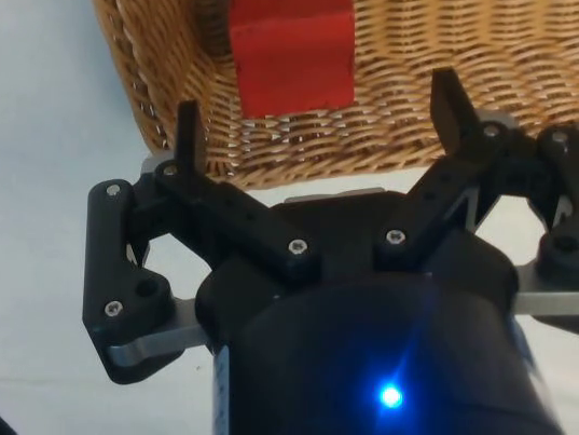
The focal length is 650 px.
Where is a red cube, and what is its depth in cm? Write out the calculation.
Location: (290, 31)
Opposite edges: (229, 43), (353, 27)
Apparent span = √((353 − 229)² + (43 − 27)²) = 125 px
True span ≈ 5.0 cm
Distance = focal length × true span ÷ apparent span = 650 × 5.0 ÷ 125 = 26.0 cm
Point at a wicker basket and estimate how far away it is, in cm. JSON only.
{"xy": [131, 37], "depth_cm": 26.1}
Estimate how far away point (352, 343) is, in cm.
10.8
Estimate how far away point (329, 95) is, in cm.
28.4
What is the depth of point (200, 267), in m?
0.501
